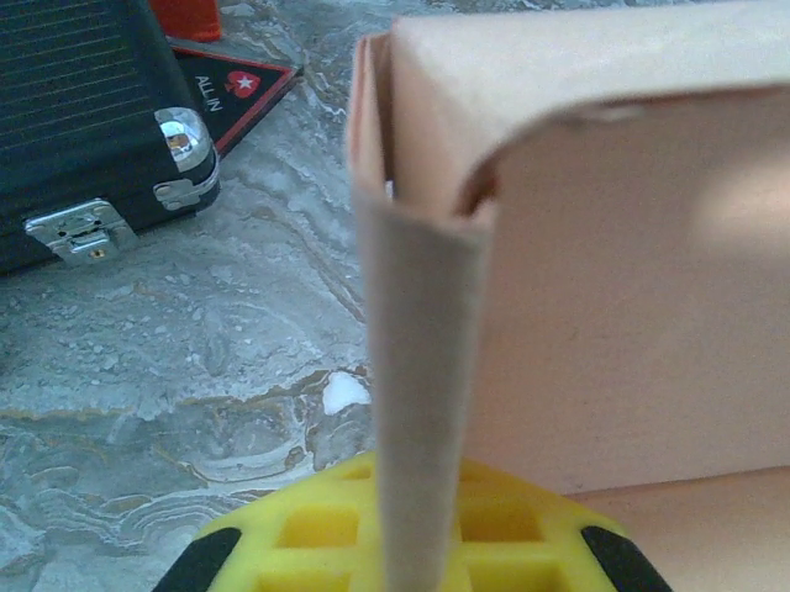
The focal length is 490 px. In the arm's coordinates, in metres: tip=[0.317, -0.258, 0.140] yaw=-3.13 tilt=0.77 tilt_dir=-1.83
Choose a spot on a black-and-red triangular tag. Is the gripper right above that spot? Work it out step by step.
Black-and-red triangular tag: pixel (236, 93)
Where the gripper would land: (336, 459)
Error right in the image ≈ -0.055 m
Error up in the image ≈ 0.168 m
Image right, in the arm's axes = (cos(yaw), sin(yaw)) = (cos(-3.13), sin(-3.13)) = (-1.000, -0.012)
Image up, in the arm's axes = (-sin(yaw), cos(yaw)) = (0.012, -1.000)
Move = error right * image right + error up * image up = -0.055 * (-1.000, -0.012) + 0.168 * (0.012, -1.000) = (0.057, -0.167) m
Goal = tip + move = (0.317, -0.258) + (0.057, -0.167) = (0.374, -0.425) m
Distance to move = sqrt(0.057^2 + (-0.167)^2) = 0.176 m
Lined up (within 0.02 m)? 0.176 >= 0.02, so no
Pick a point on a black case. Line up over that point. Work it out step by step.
Black case: pixel (74, 111)
Where the gripper would land: (336, 459)
Error right in the image ≈ -0.095 m
Error up in the image ≈ 0.108 m
Image right, in the arm's axes = (cos(yaw), sin(yaw)) = (cos(-3.13), sin(-3.13)) = (-1.000, -0.012)
Image up, in the arm's axes = (-sin(yaw), cos(yaw)) = (0.012, -1.000)
Move = error right * image right + error up * image up = -0.095 * (-1.000, -0.012) + 0.108 * (0.012, -1.000) = (0.096, -0.107) m
Goal = tip + move = (0.317, -0.258) + (0.096, -0.107) = (0.413, -0.365) m
Distance to move = sqrt(0.096^2 + (-0.107)^2) = 0.144 m
Already lined up (within 0.02 m)? 0.144 >= 0.02, so no
